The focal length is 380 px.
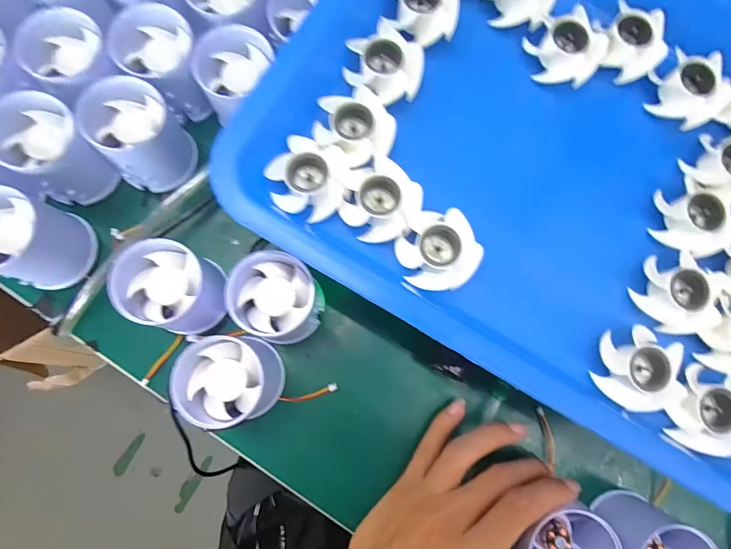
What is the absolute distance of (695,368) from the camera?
20.7cm

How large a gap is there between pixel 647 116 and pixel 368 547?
31.6 cm

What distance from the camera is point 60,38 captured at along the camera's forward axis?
0.890ft

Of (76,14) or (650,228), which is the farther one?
(76,14)

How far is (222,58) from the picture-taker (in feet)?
0.889

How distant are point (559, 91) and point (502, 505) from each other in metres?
0.247

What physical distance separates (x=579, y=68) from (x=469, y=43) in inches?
2.67

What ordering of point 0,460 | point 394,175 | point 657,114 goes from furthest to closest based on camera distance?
point 0,460 → point 657,114 → point 394,175

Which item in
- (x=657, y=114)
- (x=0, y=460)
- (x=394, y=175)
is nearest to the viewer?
(x=394, y=175)

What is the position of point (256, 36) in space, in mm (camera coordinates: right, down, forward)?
(-70, -153, 261)

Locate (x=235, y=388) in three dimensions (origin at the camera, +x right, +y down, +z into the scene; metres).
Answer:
(-0.078, 0.070, 0.232)

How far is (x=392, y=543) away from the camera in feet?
0.714

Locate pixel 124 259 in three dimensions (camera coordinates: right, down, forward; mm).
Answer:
(-142, -8, 232)

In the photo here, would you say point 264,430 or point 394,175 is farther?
point 264,430

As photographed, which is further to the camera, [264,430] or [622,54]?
[264,430]

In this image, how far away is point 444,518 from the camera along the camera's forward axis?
0.208 meters

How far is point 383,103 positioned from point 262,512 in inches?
15.50

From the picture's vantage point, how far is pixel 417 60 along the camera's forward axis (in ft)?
0.749

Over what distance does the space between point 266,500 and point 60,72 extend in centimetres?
40.1

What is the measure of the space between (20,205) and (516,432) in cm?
34.5

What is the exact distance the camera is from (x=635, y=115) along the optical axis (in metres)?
0.240

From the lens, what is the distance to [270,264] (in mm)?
248

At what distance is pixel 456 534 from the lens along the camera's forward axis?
20.0 cm
